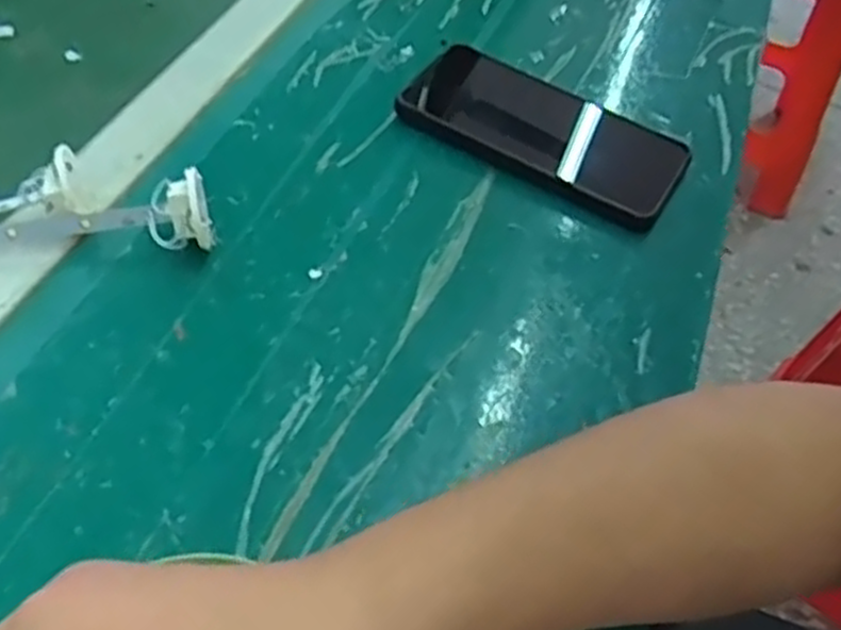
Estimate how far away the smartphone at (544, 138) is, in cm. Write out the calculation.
Edge pixels: (418, 74), (671, 192)
True size parallel to the image plane ≈ 16.3 cm
Size in the image = sqrt((671 - 418)^2 + (192 - 74)^2) = 279 px
Focal length ≈ 820 px
Distance from the camera = focal length * true size / size in the image = 820 * 16.3 / 279 = 47.9 cm
